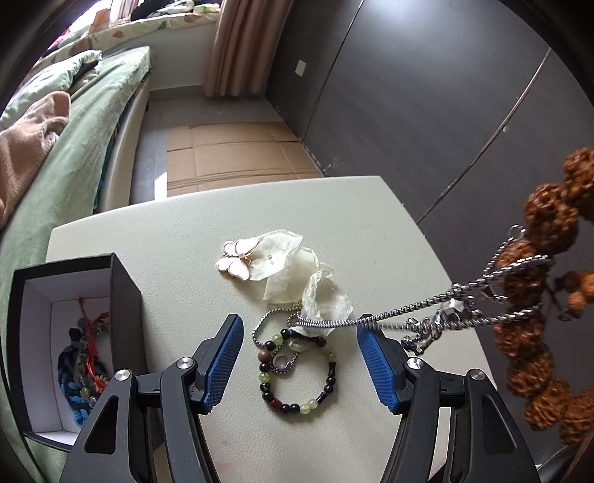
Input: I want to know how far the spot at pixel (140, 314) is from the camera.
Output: 13.4 centimetres
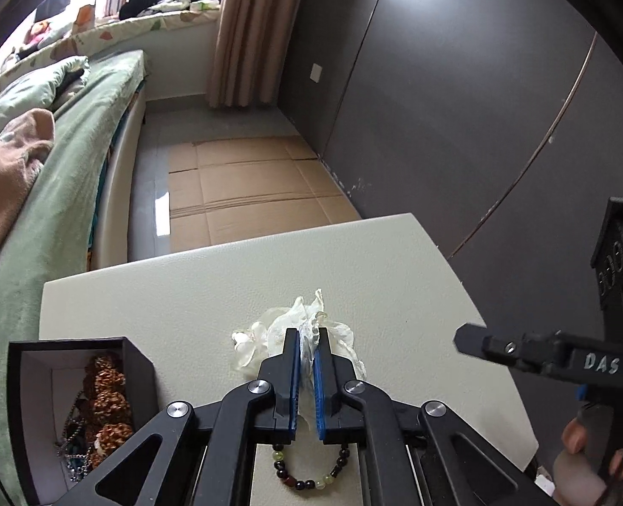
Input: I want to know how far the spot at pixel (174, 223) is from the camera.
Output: 77.2 centimetres
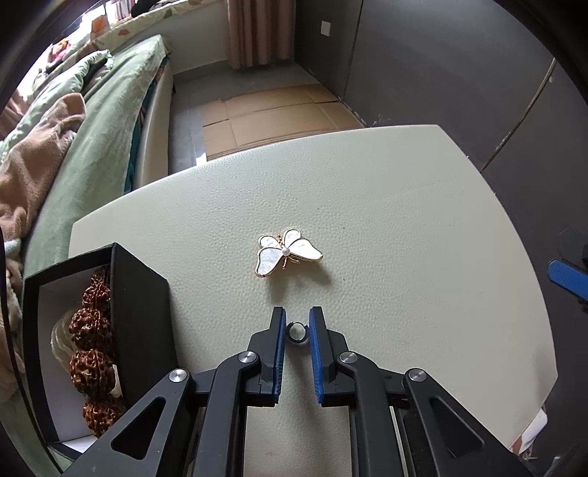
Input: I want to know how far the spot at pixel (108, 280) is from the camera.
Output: 7.4 centimetres
